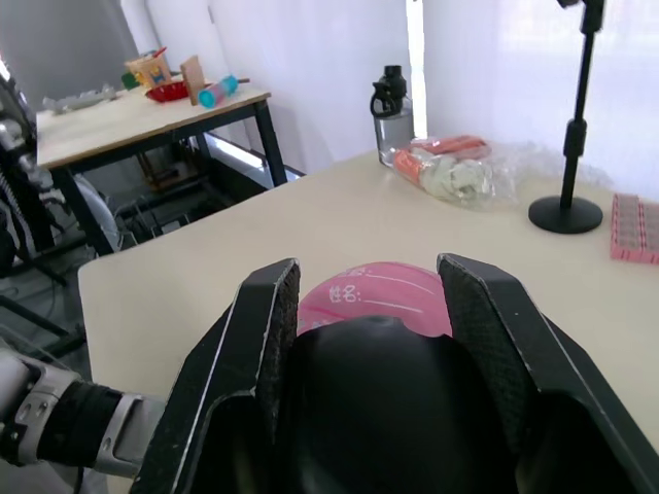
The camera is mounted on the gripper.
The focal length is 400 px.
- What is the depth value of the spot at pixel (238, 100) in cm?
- Depth: 155.9 cm.
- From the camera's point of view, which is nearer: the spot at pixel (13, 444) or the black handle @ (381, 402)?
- The black handle @ (381, 402) is nearer.
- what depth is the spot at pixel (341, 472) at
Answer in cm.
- That's 6.0 cm.
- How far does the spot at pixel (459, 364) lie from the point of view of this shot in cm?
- The camera is 7.5 cm from the spot at pixel (459, 364).
